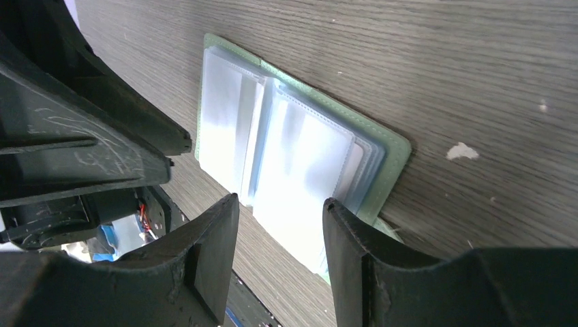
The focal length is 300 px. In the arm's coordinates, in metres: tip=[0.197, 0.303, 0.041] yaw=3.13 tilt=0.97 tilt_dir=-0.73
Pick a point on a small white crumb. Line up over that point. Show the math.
Small white crumb: pixel (460, 151)
Where the gripper would land: (306, 192)
Gap right in the picture ≈ 0.070 m
Gap up in the picture ≈ 0.035 m
Picture right, in the arm's axes = (cos(yaw), sin(yaw)) = (cos(3.13), sin(3.13)) = (-1.000, 0.012)
Picture up, in the arm's axes = (-sin(yaw), cos(yaw)) = (-0.012, -1.000)
Move = gap right × picture right + gap up × picture up = 0.070 × (-1.000, 0.012) + 0.035 × (-0.012, -1.000) = (-0.070, -0.034) m
New position = tip + move = (0.197, 0.303) + (-0.070, -0.034) = (0.127, 0.269) m
Distance to move = √((-0.070)² + (-0.034)²) = 0.078 m
Lined up before the move (within 0.02 m)? 0.078 ≥ 0.02, so no
